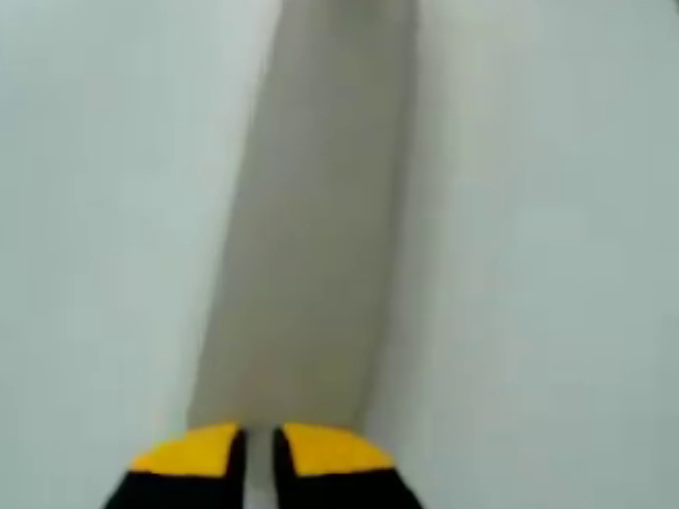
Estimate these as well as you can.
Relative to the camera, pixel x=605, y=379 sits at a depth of 169 millimeters.
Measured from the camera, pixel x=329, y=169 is 136 millimeters away.
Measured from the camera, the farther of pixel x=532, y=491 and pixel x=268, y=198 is pixel x=532, y=491.
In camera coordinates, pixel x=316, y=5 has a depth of 146 millimeters.
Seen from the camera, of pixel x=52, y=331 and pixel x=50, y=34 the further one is pixel x=50, y=34.
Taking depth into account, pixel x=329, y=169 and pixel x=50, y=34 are 164 millimeters apart.
